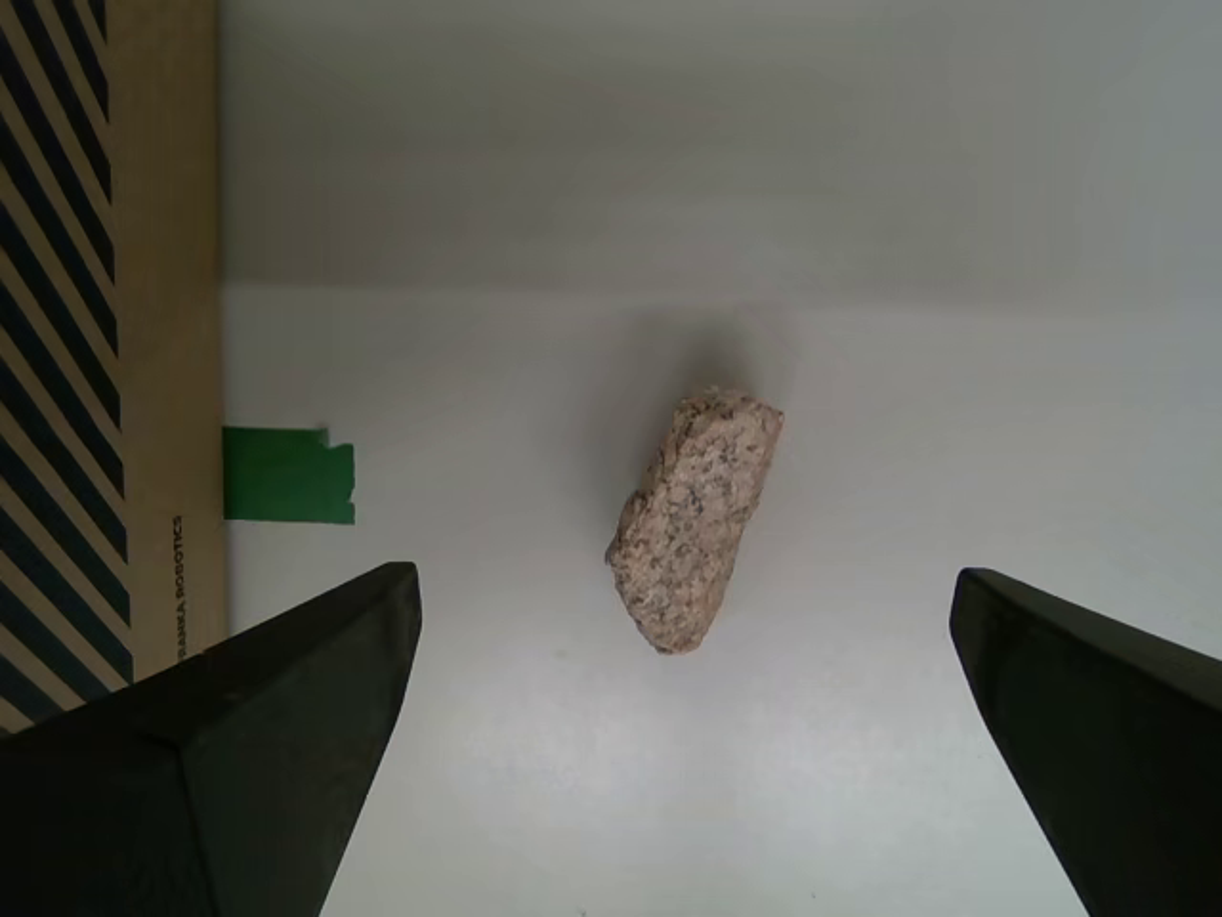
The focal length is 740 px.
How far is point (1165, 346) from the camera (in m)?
0.177
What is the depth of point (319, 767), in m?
0.078
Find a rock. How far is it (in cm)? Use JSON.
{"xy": [673, 553], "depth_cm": 16.8}
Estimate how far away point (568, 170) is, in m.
0.182
